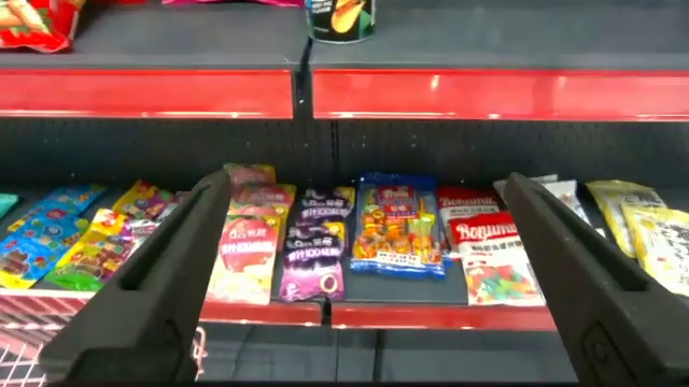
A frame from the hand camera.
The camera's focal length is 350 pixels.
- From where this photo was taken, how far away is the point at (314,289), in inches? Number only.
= 22.8
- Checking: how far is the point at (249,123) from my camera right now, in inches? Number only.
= 26.4
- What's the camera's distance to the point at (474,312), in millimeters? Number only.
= 569
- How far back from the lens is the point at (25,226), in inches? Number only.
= 27.6
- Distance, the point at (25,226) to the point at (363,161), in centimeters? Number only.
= 70.6
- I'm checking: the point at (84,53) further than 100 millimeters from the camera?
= Yes
